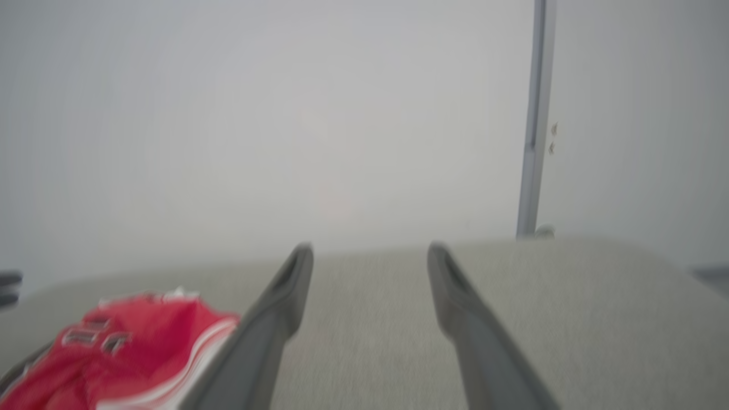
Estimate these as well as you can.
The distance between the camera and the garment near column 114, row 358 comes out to 222 millimetres.
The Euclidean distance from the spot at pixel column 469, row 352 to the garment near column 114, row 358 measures 291 millimetres.
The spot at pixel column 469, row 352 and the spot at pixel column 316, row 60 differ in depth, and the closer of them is the spot at pixel column 469, row 352.
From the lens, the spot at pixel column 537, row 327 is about 265 millimetres away.
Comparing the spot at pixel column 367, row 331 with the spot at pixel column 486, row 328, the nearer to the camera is the spot at pixel column 486, row 328.
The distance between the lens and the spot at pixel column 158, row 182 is 569 millimetres.
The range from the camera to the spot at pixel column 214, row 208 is 585 millimetres.
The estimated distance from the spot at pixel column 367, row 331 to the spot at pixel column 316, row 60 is 429 millimetres.
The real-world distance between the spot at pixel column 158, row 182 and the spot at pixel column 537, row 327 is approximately 677 millimetres.
